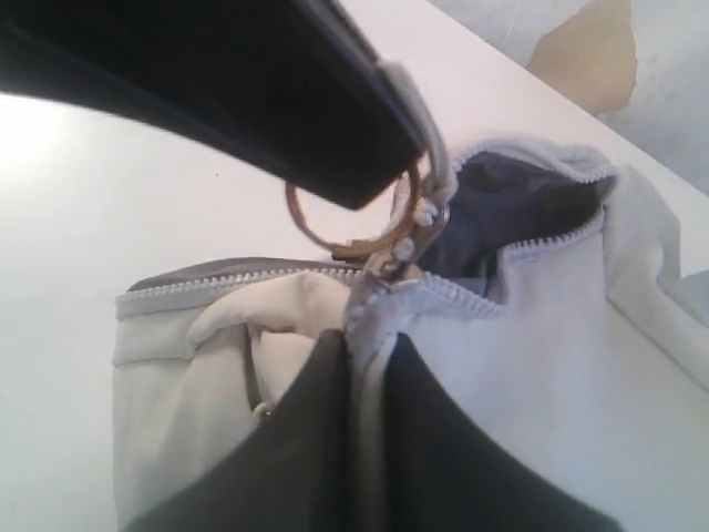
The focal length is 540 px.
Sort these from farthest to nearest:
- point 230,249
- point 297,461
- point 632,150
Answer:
point 632,150 → point 230,249 → point 297,461

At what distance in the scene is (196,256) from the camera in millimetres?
356

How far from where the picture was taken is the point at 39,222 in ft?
1.156

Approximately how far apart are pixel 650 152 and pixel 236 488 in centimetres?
57.8

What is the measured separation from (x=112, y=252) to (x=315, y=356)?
0.282 metres

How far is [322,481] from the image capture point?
6.7cm

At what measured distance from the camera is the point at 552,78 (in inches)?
23.63

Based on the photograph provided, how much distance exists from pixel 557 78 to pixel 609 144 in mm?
113

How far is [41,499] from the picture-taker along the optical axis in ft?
0.827

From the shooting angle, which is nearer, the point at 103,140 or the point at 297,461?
the point at 297,461

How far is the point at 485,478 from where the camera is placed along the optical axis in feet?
0.220

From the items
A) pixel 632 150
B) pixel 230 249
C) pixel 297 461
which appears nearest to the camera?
pixel 297 461

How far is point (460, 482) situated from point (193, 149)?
0.395m

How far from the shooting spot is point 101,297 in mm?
324

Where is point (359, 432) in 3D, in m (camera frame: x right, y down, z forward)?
(0.001, 0.033, 0.095)

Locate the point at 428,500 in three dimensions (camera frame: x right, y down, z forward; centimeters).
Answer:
(0.8, 2.9, 6.2)

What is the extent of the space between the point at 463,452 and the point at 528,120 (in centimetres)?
50.3

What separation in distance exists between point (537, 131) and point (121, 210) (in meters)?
0.372

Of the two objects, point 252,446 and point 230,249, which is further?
point 230,249

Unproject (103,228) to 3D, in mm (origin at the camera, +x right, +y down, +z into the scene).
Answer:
(-162, -8, 358)

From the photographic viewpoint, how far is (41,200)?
364mm

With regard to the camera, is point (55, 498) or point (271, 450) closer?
point (271, 450)

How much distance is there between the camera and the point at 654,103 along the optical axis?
0.525m
